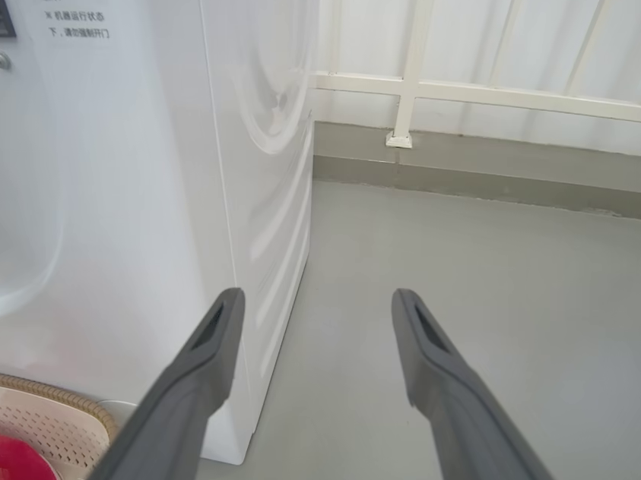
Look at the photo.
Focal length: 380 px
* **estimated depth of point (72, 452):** 39.5 centimetres
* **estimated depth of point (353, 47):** 112.0 centimetres
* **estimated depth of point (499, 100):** 106.5 centimetres
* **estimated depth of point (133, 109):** 18.3 centimetres
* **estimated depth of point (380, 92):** 108.3 centimetres
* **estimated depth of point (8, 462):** 38.0 centimetres
